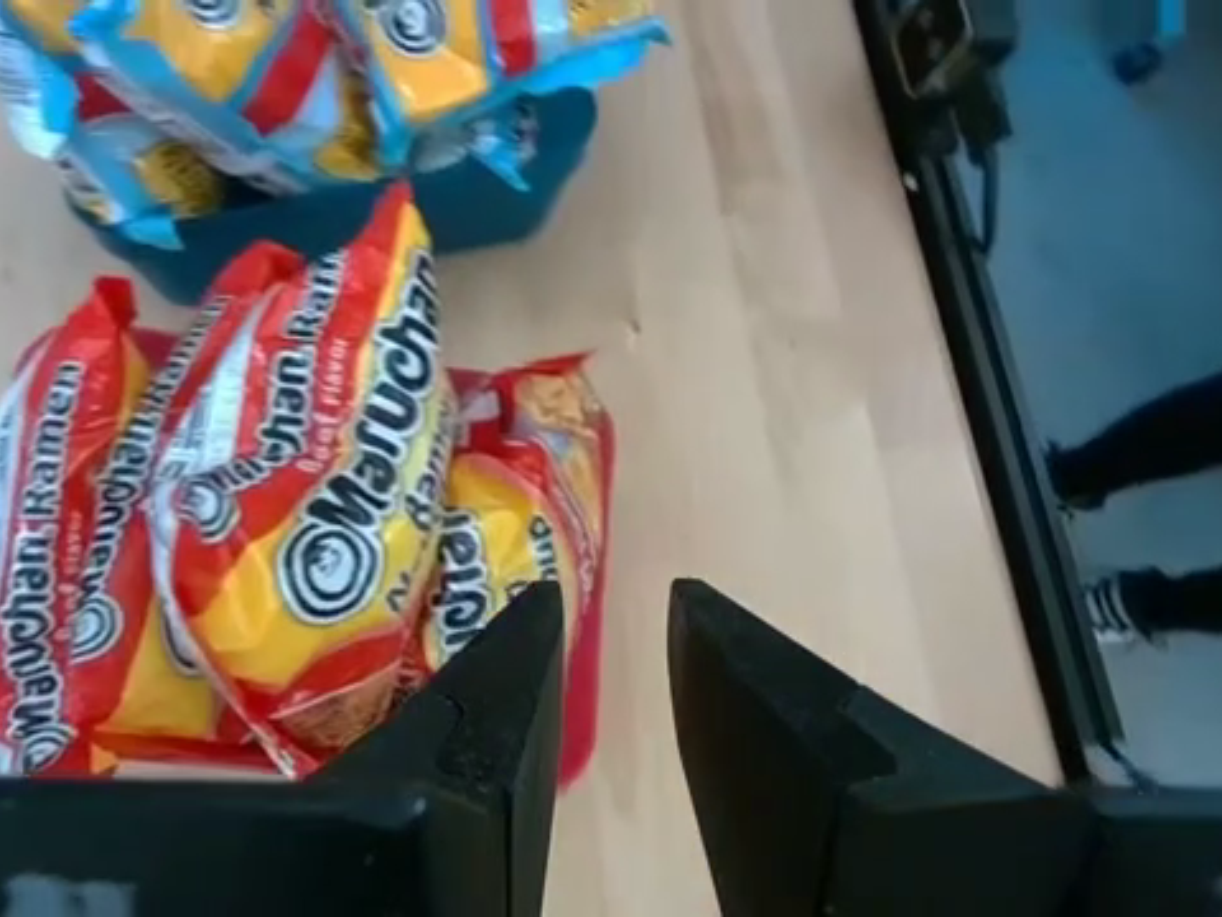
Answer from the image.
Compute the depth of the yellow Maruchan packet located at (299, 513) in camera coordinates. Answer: ~0.166 meters.
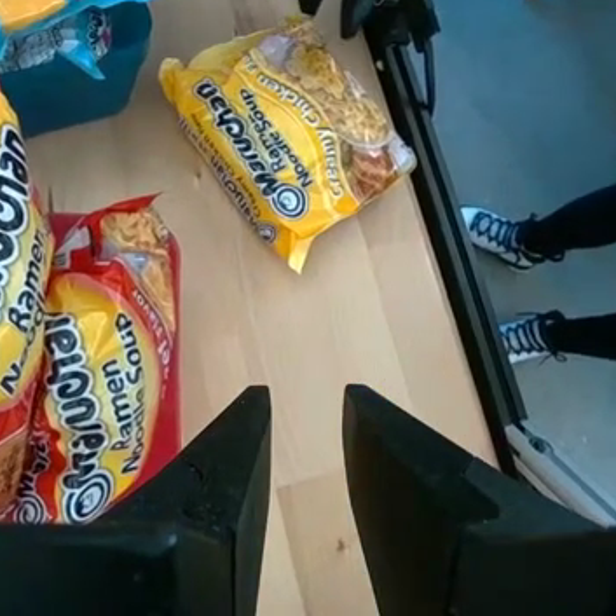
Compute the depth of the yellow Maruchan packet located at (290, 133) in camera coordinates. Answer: ~0.330 meters.
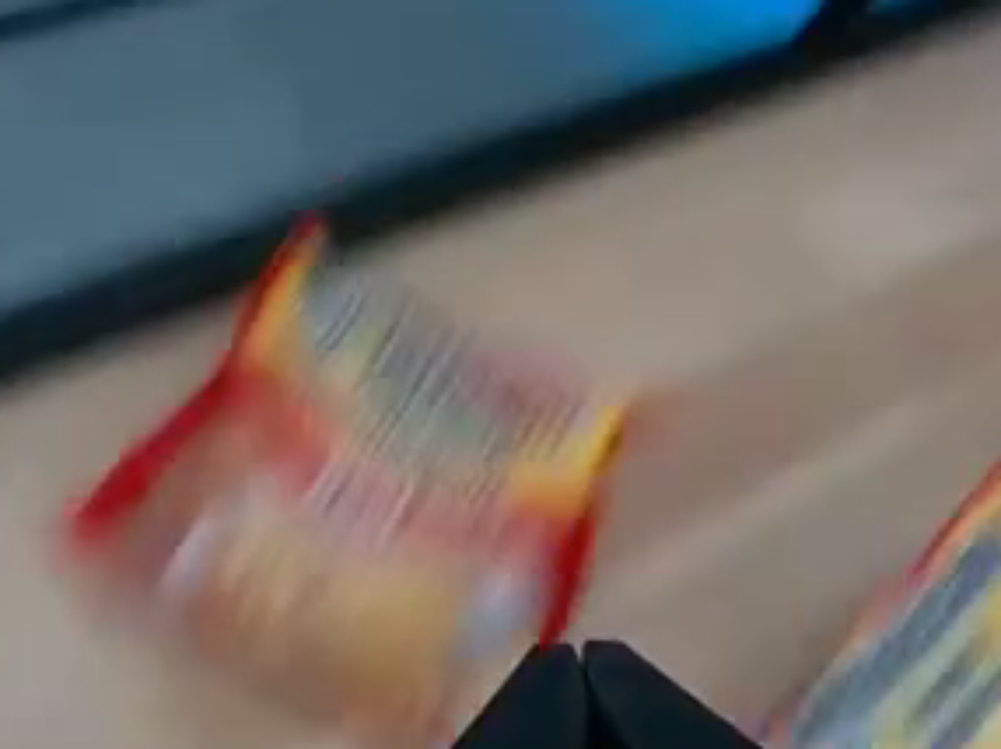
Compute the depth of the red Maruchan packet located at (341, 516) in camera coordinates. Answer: ~0.296 meters.
